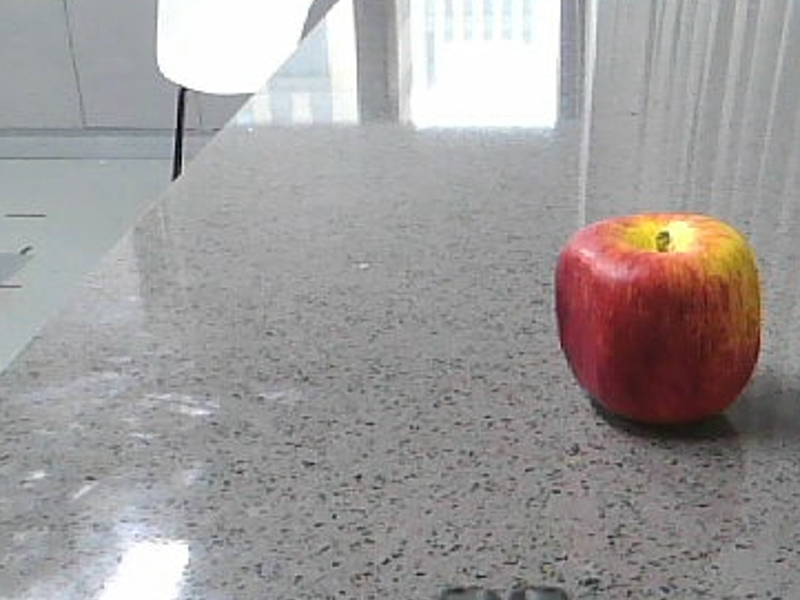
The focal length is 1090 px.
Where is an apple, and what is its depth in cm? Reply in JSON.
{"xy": [661, 317], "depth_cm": 35.2}
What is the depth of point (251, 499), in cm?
33.7
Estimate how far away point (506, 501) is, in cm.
33.8
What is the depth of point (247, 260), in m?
0.534
